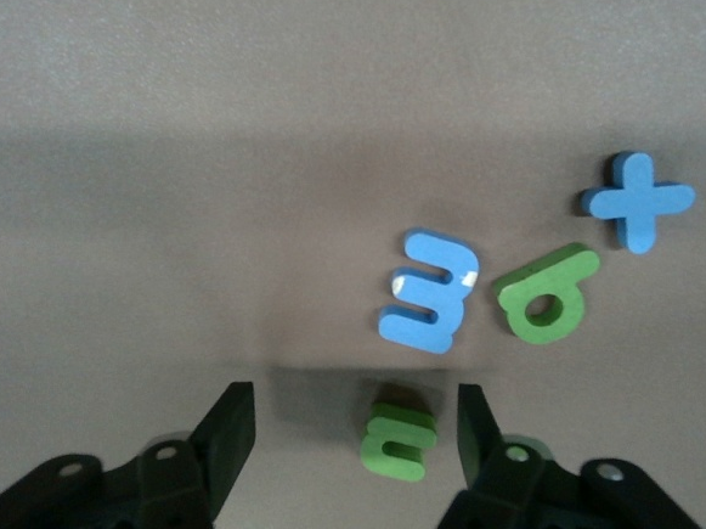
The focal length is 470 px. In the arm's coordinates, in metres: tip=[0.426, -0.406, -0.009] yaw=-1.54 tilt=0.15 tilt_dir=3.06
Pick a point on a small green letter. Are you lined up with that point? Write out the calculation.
Small green letter: pixel (399, 438)
Going straight down, the gripper lands at: (354, 418)
Gap right in the picture ≈ 0.016 m
Gap up in the picture ≈ -0.003 m
Picture right, in the arm's axes = (cos(yaw), sin(yaw)) = (cos(-1.54), sin(-1.54)) = (0.031, -1.000)
Picture up, in the arm's axes = (-sin(yaw), cos(yaw)) = (1.000, 0.031)
Move = gap right · picture right + gap up · picture up = 0.016 · (0.031, -1.000) + (-0.003) · (1.000, 0.031) = (-0.003, -0.016) m
Goal = tip + move = (0.426, -0.406) + (-0.003, -0.016) = (0.423, -0.422) m
Distance to move = √((-0.003)² + (-0.016)²) = 0.016 m
Lined up (within 0.02 m)? 0.016 < 0.02, so yes
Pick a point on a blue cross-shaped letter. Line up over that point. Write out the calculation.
Blue cross-shaped letter: pixel (638, 201)
Going straight down, the gripper lands at: (354, 418)
Gap right in the picture ≈ 0.085 m
Gap up in the picture ≈ 0.077 m
Picture right, in the arm's axes = (cos(yaw), sin(yaw)) = (cos(-1.54), sin(-1.54)) = (0.031, -1.000)
Picture up, in the arm's axes = (-sin(yaw), cos(yaw)) = (1.000, 0.031)
Move = gap right · picture right + gap up · picture up = 0.085 · (0.031, -1.000) + 0.077 · (1.000, 0.031) = (0.080, -0.083) m
Goal = tip + move = (0.426, -0.406) + (0.080, -0.083) = (0.506, -0.489) m
Distance to move = √(0.080² + (-0.083)²) = 0.115 m
Lined up already (within 0.02 m)? 0.115 ≥ 0.02, so no
